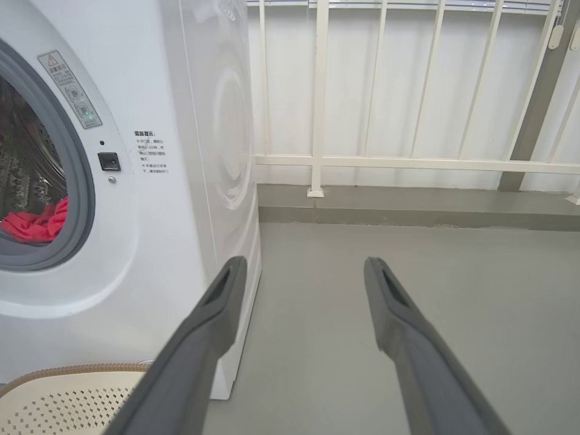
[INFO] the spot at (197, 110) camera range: 35cm
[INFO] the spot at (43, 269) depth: 44cm
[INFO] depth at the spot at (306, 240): 102cm
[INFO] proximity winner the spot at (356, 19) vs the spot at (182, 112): the spot at (182, 112)
